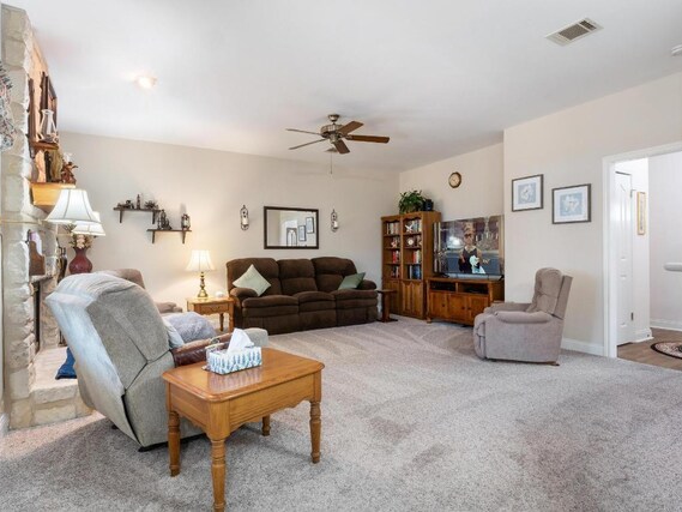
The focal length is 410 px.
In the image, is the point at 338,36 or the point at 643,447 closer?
the point at 643,447

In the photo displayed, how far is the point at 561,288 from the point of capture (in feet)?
13.3

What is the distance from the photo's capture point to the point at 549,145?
15.4ft

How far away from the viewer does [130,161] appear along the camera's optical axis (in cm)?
537

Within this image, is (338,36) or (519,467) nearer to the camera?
(519,467)

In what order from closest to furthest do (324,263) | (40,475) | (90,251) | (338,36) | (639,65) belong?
(40,475) < (338,36) < (639,65) < (90,251) < (324,263)

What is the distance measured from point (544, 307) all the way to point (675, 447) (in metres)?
1.91

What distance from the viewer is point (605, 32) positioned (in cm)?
295

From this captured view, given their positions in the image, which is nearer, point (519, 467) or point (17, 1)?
point (519, 467)

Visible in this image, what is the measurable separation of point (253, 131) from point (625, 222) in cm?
468

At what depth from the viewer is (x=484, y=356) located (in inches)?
161

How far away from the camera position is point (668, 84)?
3.73 metres

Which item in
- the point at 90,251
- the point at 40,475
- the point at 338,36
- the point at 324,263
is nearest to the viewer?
the point at 40,475

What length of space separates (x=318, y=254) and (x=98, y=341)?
5.05 m

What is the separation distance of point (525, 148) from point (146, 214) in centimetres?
497

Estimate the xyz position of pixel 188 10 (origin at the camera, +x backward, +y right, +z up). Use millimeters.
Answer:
(-2602, -981, 1582)

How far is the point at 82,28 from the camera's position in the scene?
278 centimetres

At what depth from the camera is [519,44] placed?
3.10 meters

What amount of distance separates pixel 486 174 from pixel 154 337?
17.8 ft

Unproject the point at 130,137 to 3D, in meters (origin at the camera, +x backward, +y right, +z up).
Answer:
(-5.30, -2.77, 1.56)

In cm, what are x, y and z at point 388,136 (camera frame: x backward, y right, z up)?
(-536, 63, 158)

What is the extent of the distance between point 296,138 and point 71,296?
3914mm

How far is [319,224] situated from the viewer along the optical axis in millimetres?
6941
